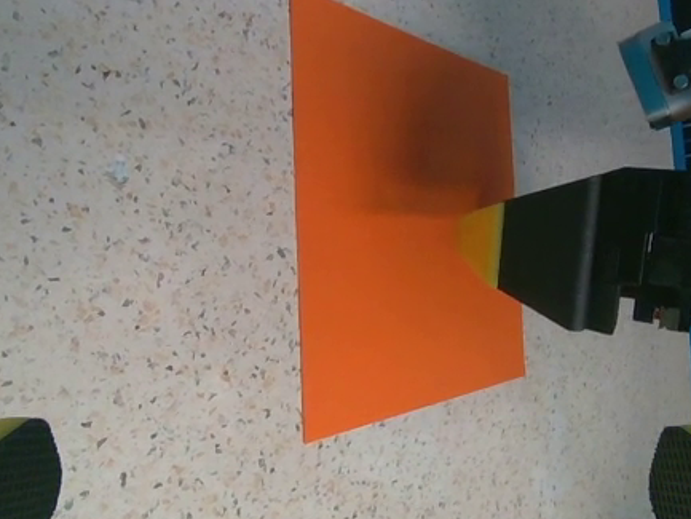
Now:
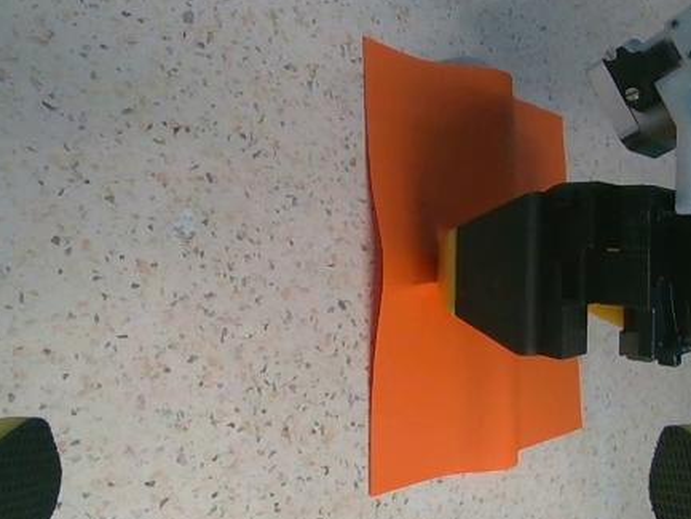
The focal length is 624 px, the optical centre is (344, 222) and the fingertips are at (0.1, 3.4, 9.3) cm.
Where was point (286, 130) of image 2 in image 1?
[221, 78]
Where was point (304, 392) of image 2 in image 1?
[243, 336]
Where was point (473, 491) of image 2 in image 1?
[415, 434]
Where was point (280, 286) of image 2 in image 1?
[217, 233]
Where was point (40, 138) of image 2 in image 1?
out of view
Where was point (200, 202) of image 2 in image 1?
[132, 147]
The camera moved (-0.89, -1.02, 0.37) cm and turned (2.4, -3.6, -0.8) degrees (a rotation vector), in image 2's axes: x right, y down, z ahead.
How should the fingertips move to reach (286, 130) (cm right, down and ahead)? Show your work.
Match in image 1: (221, 78)
Lens distortion: small
Corrected for the turn = (221, 78) rotated by (-2.4, 3.6, 0.8) degrees = (264, 105)
Disparity in y = 105 - 130 = -25 px
Pixels from centre = 105 - 222 = -117 px
Depth = (focal length * move down - pixels from centre * move ahead) / disparity = (624 * (-1.02) - (-117) * 0.37) / (-25) = (-636.48 - (-43.29)) / (-25) = -593.19 / (-25) = 23.7 cm
Right of the camera = (x - centre x) * depth / focal length = (286 - 344) * 23.7 / 624 = -2.2 cm
Down from the camera = (y - centre y) * depth / focal length = (130 - 222) * 23.7 / 624 = -3.5 cm
Offset = (right, down, depth) - fingertips = (-2.2, -3.5, 23.7) - (0.1, 3.4, 9.3) = (-2.3, -6.9, 14.4) cm
Between the fingers? no
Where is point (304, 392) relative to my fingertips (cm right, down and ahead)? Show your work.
Match in image 1: (243, 336)
Lens distortion: small
Corrected for the turn = (243, 336) rotated by (-2.4, 3.6, 0.8) degrees = (280, 361)
Disparity in y = 361 - 392 = -31 px
Pixels from centre = 361 - 222 = 139 px
Depth = (focal length * move down - pixels from centre * move ahead) / disparity = (624 * (-1.02) - 139 * 0.37) / (-31) = (-636.48 - 51.43) / (-31) = -687.91 / (-31) = 22.2 cm
Right of the camera = (x - centre x) * depth / focal length = (304 - 344) * 22.2 / 624 = -1.4 cm
Down from the camera = (y - centre y) * depth / focal length = (392 - 222) * 22.2 / 624 = 6.0 cm
Offset = (right, down, depth) - fingertips = (-1.4, 6.0, 22.2) - (0.1, 3.4, 9.3) = (-1.5, 2.6, 12.9) cm
Between the fingers? no
